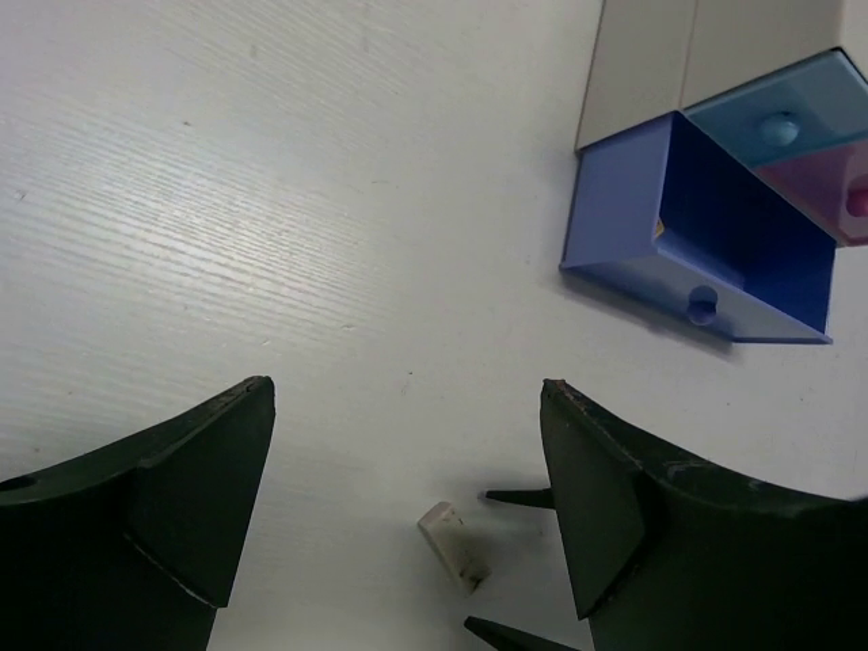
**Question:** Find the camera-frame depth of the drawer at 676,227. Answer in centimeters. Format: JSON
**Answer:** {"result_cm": 43.0}

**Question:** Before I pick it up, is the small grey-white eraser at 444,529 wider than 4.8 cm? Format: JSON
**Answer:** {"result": false}

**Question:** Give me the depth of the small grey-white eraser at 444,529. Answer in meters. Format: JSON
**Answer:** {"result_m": 0.300}

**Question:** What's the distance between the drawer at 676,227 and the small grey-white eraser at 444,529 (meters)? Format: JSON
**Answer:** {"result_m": 0.304}

